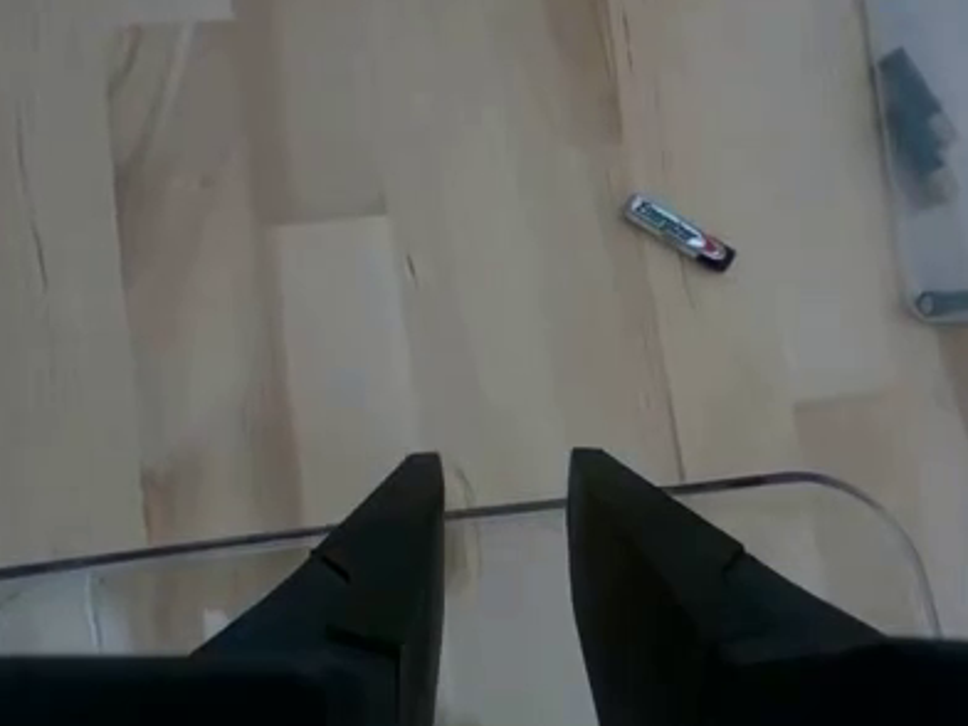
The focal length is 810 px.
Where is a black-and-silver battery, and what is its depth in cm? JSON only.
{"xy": [648, 213], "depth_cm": 29.2}
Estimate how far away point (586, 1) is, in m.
0.310
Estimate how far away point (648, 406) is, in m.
0.287
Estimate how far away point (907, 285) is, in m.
0.310
